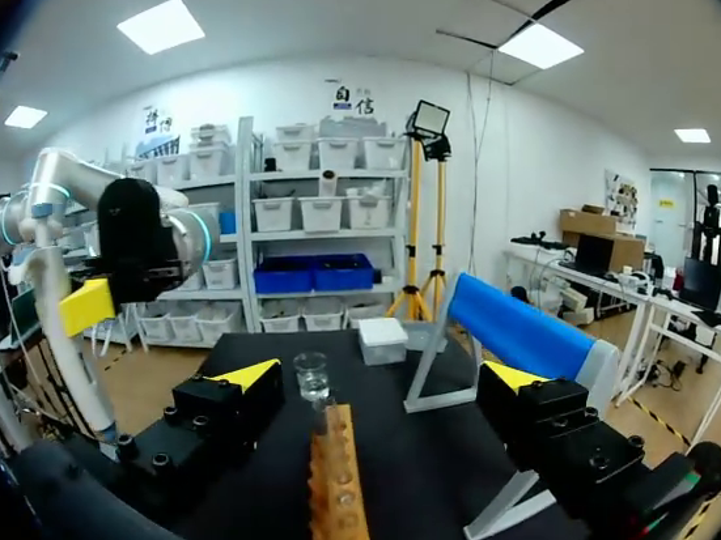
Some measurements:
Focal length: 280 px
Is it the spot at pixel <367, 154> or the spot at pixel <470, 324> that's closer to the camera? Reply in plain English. Measured from the camera, the closer of the spot at pixel <367, 154> and the spot at pixel <470, 324> is the spot at pixel <470, 324>.
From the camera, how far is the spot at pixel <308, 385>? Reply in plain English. The spot at pixel <308, 385> has a depth from the camera of 0.49 m.
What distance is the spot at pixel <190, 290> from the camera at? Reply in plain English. Looking through the camera, the spot at pixel <190, 290> is about 1.88 m away.
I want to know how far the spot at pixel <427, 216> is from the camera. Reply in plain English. The camera is separated from the spot at pixel <427, 216> by 2.44 m.
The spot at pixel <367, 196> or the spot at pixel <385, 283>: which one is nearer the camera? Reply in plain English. Between the spot at pixel <367, 196> and the spot at pixel <385, 283>, the one that comes first in depth is the spot at pixel <367, 196>.
